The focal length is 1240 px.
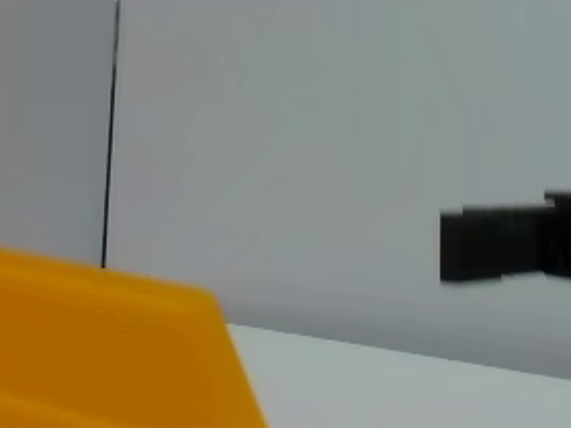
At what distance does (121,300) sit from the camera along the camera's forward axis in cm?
50.3

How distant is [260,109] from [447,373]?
0.698ft

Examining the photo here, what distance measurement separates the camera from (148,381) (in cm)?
50.0

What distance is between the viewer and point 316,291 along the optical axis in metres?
0.86

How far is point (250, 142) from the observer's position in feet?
2.78

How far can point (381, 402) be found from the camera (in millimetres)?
728

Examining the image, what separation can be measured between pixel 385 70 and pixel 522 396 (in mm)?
223

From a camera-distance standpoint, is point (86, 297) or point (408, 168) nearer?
point (86, 297)

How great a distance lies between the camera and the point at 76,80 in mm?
804

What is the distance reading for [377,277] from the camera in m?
0.84

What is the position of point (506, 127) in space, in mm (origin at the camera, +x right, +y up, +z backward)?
(143, 56, -805)

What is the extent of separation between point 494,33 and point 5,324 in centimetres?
40.0

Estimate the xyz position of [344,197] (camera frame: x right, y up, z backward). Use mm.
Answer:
(40, 11, -839)

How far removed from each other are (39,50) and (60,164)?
3.30 inches

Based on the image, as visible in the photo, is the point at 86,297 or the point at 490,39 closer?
the point at 86,297

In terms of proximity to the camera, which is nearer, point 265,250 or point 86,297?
point 86,297

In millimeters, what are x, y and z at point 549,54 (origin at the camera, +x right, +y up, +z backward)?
(168, 101, -789)

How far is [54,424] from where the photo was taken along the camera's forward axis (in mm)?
518

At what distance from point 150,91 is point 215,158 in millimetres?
65

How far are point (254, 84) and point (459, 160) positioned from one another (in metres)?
0.15

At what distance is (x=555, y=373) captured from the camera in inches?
32.59
